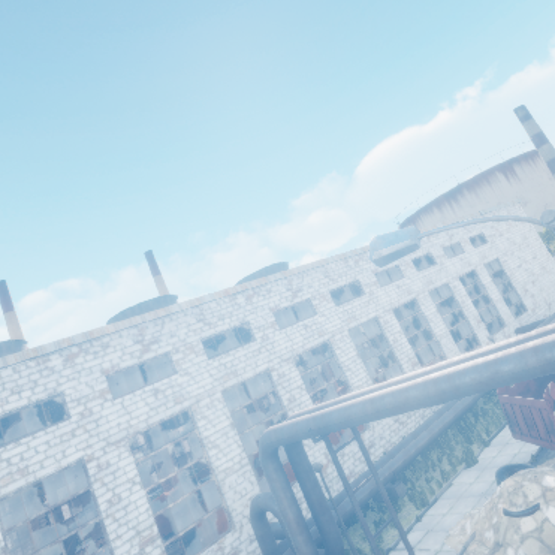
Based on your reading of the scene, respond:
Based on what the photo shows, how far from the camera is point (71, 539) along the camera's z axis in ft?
76.1

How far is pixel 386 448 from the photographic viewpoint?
26.7 meters

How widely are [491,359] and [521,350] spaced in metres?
0.62

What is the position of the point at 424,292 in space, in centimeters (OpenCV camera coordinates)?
(1052, 98, 3384)

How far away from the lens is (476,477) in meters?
18.6

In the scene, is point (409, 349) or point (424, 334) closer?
point (409, 349)

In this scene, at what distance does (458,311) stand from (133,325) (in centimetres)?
2518

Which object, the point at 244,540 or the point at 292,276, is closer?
the point at 244,540

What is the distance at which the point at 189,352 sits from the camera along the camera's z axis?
22649 millimetres

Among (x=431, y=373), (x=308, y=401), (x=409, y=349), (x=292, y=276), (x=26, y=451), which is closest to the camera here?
(x=431, y=373)

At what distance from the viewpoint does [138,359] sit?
69.8 ft

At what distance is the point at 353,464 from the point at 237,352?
8264 millimetres

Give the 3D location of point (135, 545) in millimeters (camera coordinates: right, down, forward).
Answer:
(-5016, 9496, 18825)

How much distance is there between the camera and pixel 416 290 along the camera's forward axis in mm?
33455

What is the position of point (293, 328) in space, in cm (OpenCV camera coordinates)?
(99, 265, 2638)

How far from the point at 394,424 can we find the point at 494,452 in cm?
798

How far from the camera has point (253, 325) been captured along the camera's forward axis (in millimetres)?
25067

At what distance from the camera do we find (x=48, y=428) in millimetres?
18653

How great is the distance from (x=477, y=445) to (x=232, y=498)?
10745mm

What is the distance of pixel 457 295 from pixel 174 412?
23.5m

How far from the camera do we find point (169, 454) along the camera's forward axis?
38.2 meters

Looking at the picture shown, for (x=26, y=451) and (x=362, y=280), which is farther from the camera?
(x=362, y=280)

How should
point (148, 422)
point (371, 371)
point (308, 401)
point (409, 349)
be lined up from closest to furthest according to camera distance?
1. point (148, 422)
2. point (308, 401)
3. point (409, 349)
4. point (371, 371)
